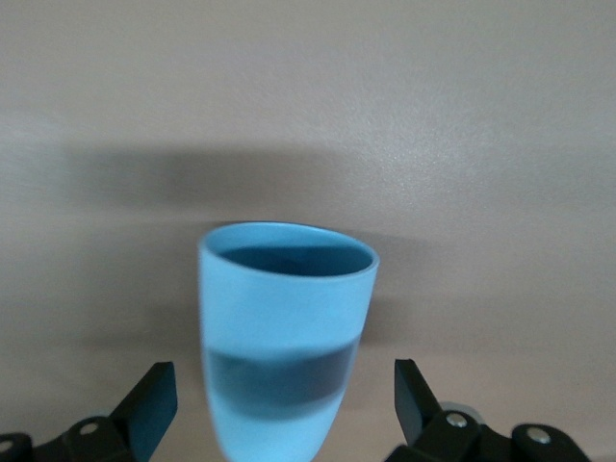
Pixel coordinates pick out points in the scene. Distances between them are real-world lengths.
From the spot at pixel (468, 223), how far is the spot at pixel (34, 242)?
That's roughly 0.23 m.
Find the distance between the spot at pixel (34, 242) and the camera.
Roughly 0.20 m.
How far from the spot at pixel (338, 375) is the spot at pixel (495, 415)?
Roughly 0.12 m in a straight line.
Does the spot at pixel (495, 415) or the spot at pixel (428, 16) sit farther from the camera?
Farther: the spot at pixel (495, 415)
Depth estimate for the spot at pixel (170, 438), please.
Depth: 0.22 m.
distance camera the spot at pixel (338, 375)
0.17 m or so.
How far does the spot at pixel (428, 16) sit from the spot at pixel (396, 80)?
They're about 0.03 m apart.
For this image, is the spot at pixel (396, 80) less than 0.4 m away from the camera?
yes
